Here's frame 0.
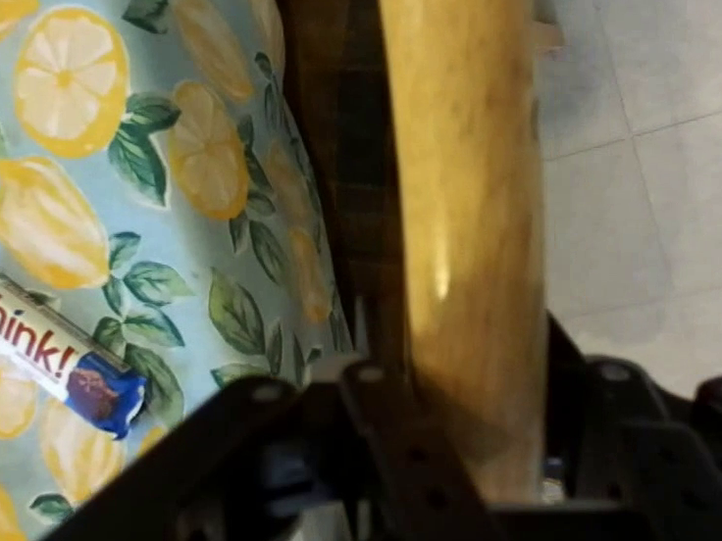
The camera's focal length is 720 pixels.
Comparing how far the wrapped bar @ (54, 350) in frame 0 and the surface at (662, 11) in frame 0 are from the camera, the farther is the surface at (662, 11) in frame 0.
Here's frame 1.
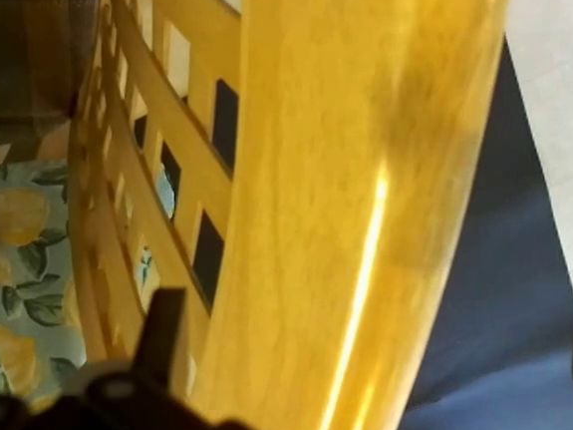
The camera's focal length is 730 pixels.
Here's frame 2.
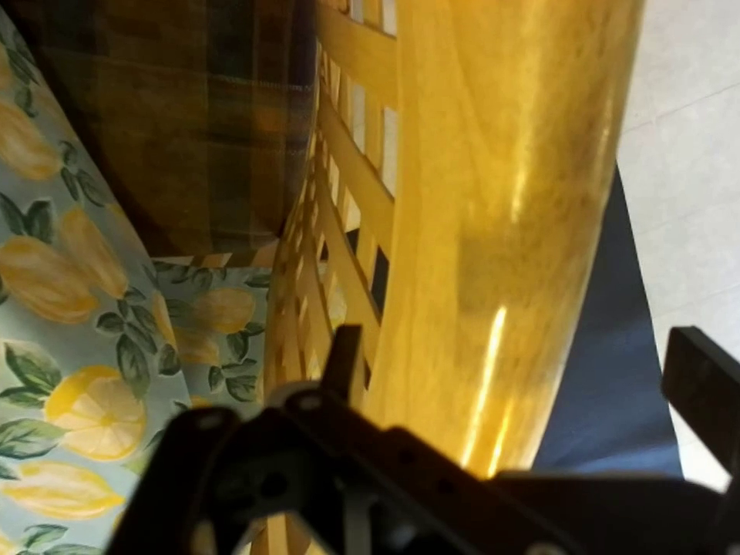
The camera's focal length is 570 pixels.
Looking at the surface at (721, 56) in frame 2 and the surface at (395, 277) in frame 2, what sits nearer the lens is the surface at (395, 277) in frame 2.
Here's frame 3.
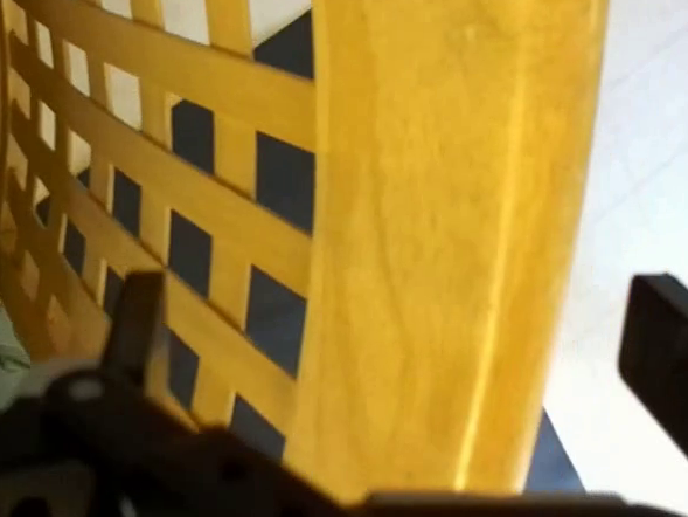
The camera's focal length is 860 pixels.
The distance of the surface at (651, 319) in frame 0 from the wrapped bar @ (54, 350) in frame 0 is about 90 cm.
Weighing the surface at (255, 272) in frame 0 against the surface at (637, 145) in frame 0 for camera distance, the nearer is the surface at (255, 272) in frame 0.
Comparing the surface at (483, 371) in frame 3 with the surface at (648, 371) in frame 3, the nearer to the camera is the surface at (648, 371) in frame 3.
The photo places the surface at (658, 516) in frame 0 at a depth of 9 cm.
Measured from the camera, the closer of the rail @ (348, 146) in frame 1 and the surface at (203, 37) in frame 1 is the rail @ (348, 146) in frame 1.
